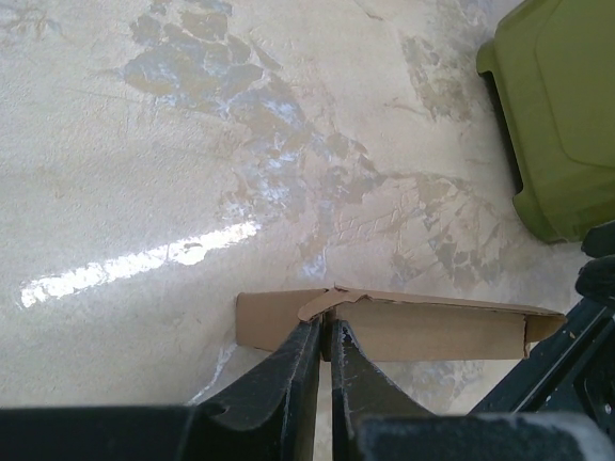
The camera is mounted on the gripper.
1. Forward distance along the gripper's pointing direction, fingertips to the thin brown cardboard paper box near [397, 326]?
1.5 centimetres
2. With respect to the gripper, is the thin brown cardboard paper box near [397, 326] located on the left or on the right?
right
